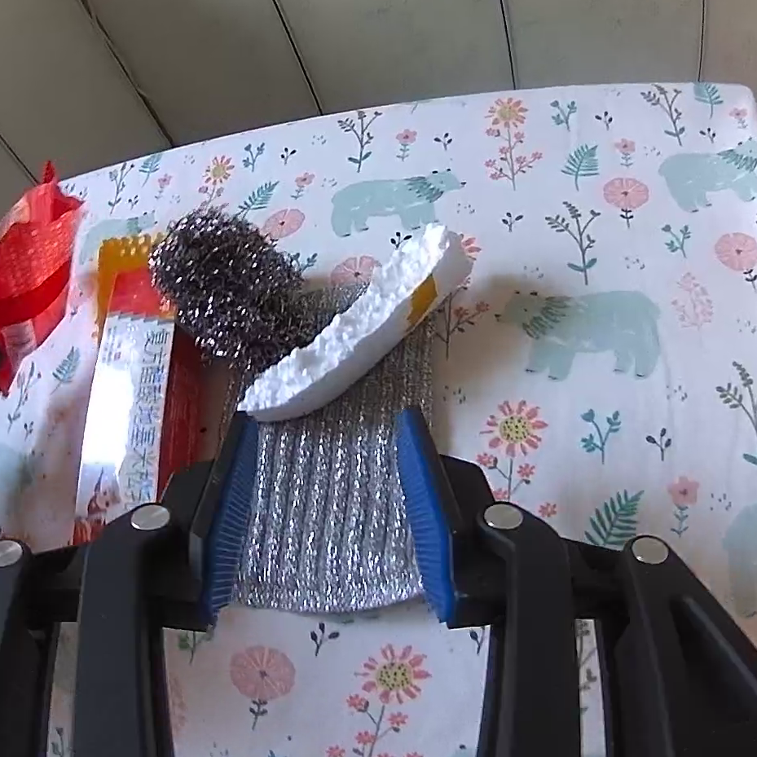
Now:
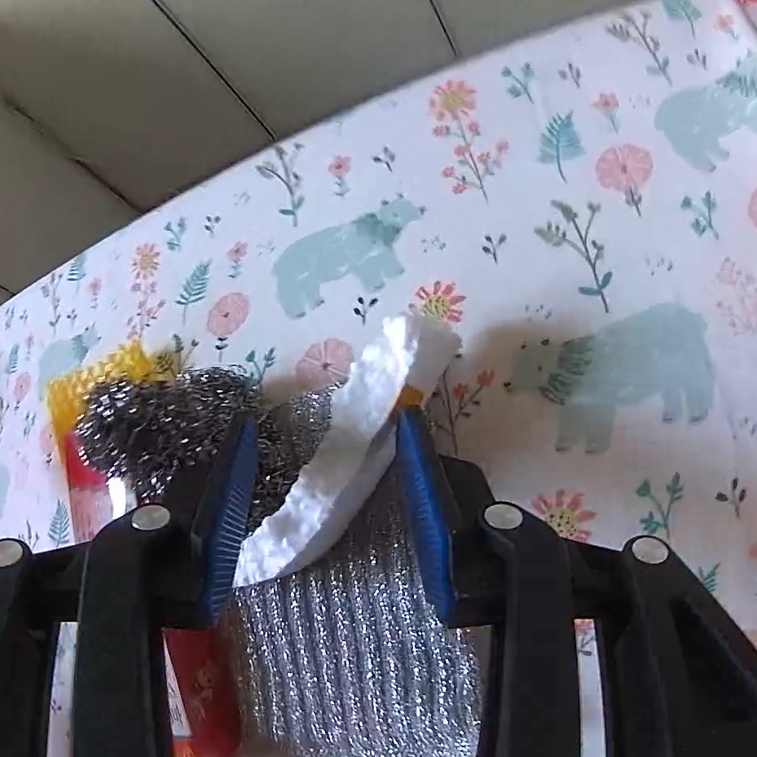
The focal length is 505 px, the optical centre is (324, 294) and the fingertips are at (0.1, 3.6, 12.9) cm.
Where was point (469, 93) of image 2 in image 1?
[522, 111]
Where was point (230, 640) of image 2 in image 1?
[214, 473]
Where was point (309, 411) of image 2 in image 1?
[336, 300]
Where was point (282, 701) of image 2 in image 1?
[244, 535]
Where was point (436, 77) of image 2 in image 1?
[500, 93]
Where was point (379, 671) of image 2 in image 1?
[342, 514]
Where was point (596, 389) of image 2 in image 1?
[565, 335]
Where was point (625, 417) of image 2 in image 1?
[583, 360]
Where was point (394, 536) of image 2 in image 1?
[383, 403]
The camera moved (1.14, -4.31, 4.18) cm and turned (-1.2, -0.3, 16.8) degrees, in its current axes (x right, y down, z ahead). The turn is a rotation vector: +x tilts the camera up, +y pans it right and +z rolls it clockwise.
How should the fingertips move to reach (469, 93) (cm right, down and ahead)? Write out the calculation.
Match in image 1: (522, 111)
Lens distortion: too large to triangulate
Depth by eye ≈ 19.2 cm
Right of the camera ≈ 6.0 cm
Down from the camera ≈ -8.4 cm
Offset = (right, down, depth) - fingertips = (6.0, -8.4, 19.2) - (0.1, 3.6, 12.9) = (5.9, -12.0, 6.3) cm
Would closing now pinch that exact spot? no
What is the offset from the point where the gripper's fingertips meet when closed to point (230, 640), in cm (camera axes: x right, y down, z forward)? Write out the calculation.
Match in image 1: (214, 473)
Lens distortion: too large to triangulate
Depth by eye ≈ 13.6 cm
Right of the camera ≈ -3.1 cm
Down from the camera ≈ 11.5 cm
Offset = (right, down, depth) - fingertips = (-3.1, 11.5, 13.6) - (0.1, 3.6, 12.9) = (-3.2, 7.9, 0.7) cm
Would closing now pinch that exact spot? no
